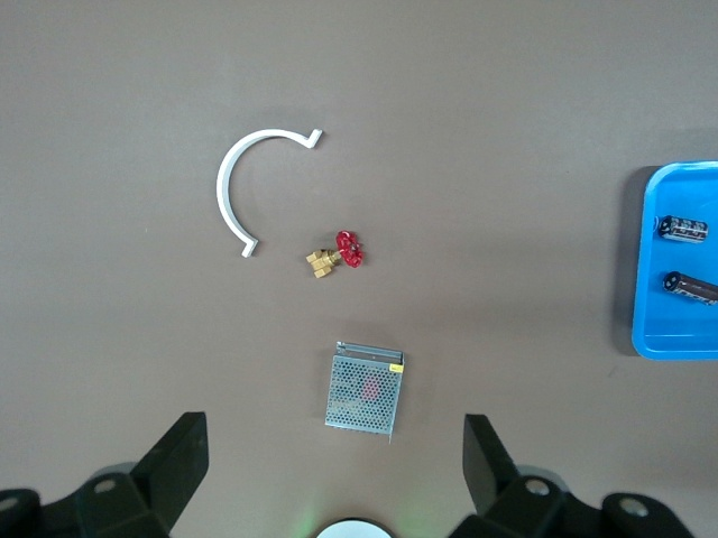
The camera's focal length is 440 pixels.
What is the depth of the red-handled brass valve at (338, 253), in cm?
60.6
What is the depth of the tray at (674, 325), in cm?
58.9
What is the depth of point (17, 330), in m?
0.666
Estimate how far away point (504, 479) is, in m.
0.114
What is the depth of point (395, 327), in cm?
63.3
